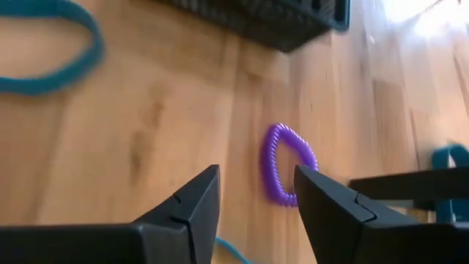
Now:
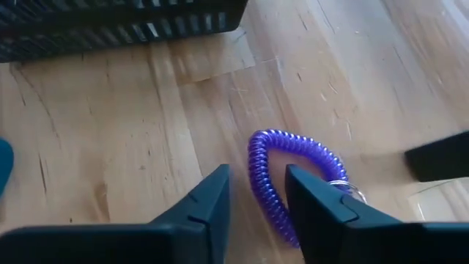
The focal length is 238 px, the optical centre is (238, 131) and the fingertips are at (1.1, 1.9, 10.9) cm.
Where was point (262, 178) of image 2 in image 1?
[270, 155]
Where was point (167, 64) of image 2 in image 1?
[234, 51]
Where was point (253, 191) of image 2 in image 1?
[259, 160]
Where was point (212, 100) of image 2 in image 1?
[254, 91]
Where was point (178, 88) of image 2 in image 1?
[235, 71]
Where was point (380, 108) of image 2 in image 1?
[348, 149]
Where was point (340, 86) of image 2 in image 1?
[331, 124]
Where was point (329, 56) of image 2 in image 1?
[332, 103]
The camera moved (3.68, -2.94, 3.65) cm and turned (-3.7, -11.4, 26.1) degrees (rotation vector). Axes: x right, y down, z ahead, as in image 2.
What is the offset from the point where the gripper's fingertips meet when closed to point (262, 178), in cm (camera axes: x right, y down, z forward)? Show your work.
Match in image 1: (270, 155)
Lens distortion: small
With the camera's turn undone = (270, 155) rotated by (3.7, 11.4, -26.1) degrees = (323, 113)
Parallax in y = 113 − 178 = -65 px
Pixels from centre = 113 − 131 = -18 px
Depth = (focal length × move down − pixels from centre × move ahead) / parallax = (238 × (-2.94) − (-18) × 3.65) / (-65) = (-699.72 − (-65.7)) / (-65) = -634.02 / (-65) = 9.8 cm
Right of the camera = (x − centre x) × depth / focal length = (262 − 238) × 9.8 / 238 = 1.0 cm
Down from the camera = (y − centre y) × depth / focal length = (178 − 131) × 9.8 / 238 = 1.9 cm
Offset = (right, down, depth) − fingertips = (1.0, 1.9, 9.8) − (1.1, 1.9, 10.9) = (-0.1, 0.0, -1.1) cm
Between the fingers? yes
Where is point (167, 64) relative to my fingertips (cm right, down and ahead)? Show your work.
Match in image 1: (234, 51)
Lens distortion: small
With the camera's turn undone = (234, 51) rotated by (3.7, 11.4, -26.1) degrees = (241, 33)
Parallax in x = 241 − 167 = 74 px
Pixels from centre = 241 − 238 = 3 px
Depth = (focal length × move right − pixels from centre × move ahead) / parallax = (238 × 3.68 − 3 × 3.65) / 74 = (875.84 − 10.95) / 74 = 864.89 / 74 = 11.7 cm
Right of the camera = (x − centre x) × depth / focal length = (167 − 238) × 11.7 / 238 = -3.5 cm
Down from the camera = (y − centre y) × depth / focal length = (64 − 131) × 11.7 / 238 = -3.3 cm
Offset = (right, down, depth) − fingertips = (-3.5, -3.3, 11.7) − (1.1, 1.9, 10.9) = (-4.6, -5.2, 0.8) cm
Between the fingers? no
